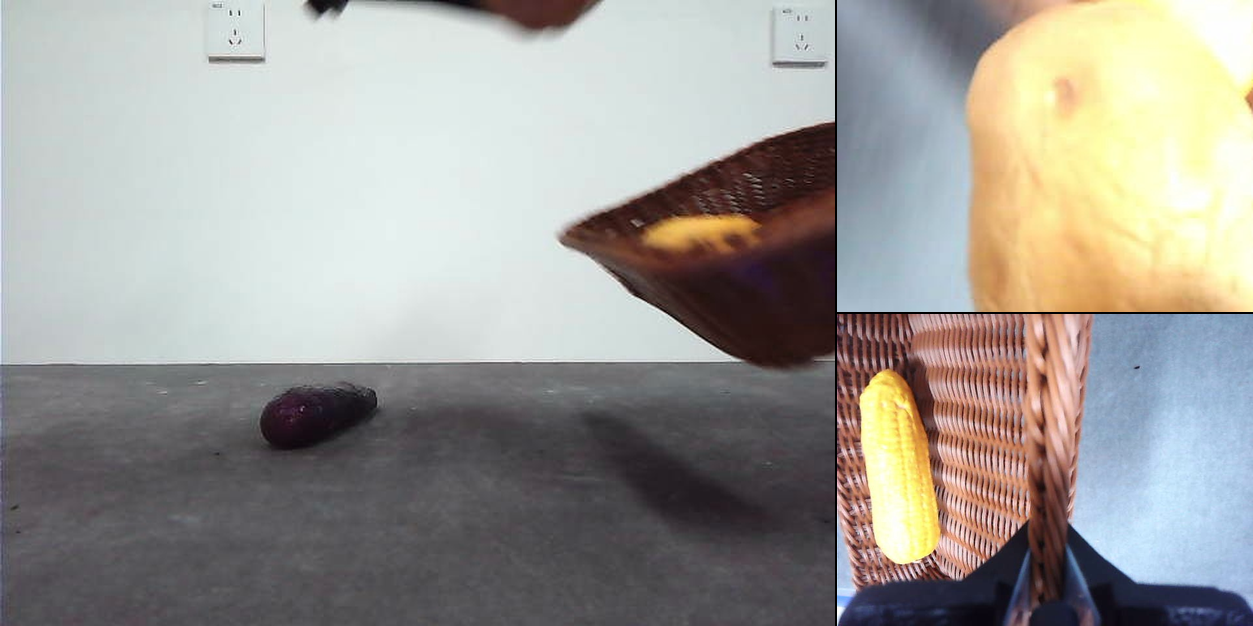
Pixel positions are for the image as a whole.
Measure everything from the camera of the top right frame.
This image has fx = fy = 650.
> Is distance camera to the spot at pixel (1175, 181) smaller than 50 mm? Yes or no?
No.
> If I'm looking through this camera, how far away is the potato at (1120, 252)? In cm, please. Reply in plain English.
From the viewpoint of this photo, the potato at (1120, 252) is 9.9 cm away.
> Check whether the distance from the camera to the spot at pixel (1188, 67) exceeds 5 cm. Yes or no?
Yes.
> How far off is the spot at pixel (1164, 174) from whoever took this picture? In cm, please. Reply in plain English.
The camera is separated from the spot at pixel (1164, 174) by 9.8 cm.
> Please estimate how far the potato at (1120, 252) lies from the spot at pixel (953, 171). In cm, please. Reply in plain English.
The actual distance between the potato at (1120, 252) and the spot at pixel (953, 171) is close to 23.6 cm.
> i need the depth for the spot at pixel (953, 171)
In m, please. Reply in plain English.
The depth of the spot at pixel (953, 171) is 0.328 m.
